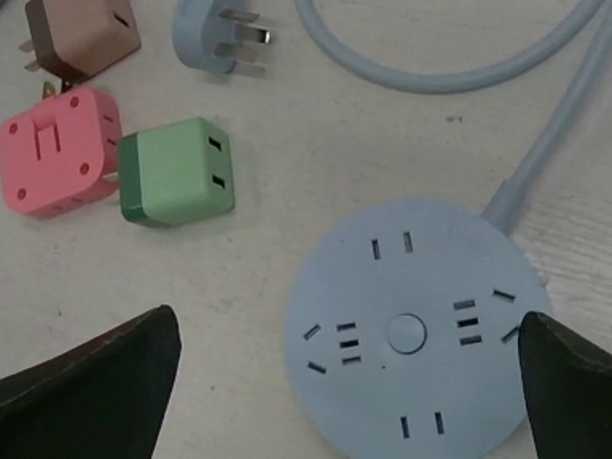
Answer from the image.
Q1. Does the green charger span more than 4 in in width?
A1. No

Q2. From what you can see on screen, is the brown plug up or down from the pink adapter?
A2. Up

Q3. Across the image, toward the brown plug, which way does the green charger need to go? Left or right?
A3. Left

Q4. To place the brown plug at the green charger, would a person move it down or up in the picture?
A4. Down

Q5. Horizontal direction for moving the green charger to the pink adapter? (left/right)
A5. Left

